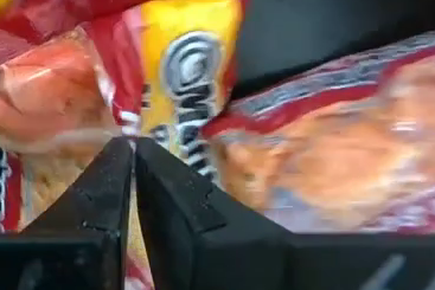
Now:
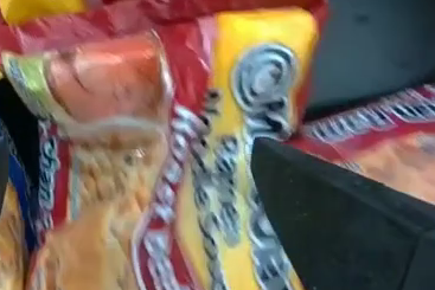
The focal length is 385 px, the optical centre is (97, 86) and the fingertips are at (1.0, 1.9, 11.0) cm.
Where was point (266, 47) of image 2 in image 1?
[191, 36]
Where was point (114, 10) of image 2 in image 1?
[35, 13]
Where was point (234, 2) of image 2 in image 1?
out of view
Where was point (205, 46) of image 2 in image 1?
[134, 39]
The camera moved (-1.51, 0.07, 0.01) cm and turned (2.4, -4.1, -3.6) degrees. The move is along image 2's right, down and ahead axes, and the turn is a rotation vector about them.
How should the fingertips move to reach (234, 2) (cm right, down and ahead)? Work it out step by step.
Match in image 1: out of view, so can't triangulate
Depth by eye ≈ 13.2 cm
Right of the camera = (x - centre x) · depth / focal length = (234 - 97) · 13.2 / 385 = 4.7 cm
Down from the camera = (y - centre y) · depth / focal length = (2 - 86) · 13.2 / 385 = -2.9 cm
From the fingertips = (right, down, depth) - fingertips = (4.7, -2.9, 13.2) - (1.0, 1.9, 11.0) = (3.7, -4.8, 2.2) cm
Is that point where the fingertips would close? no
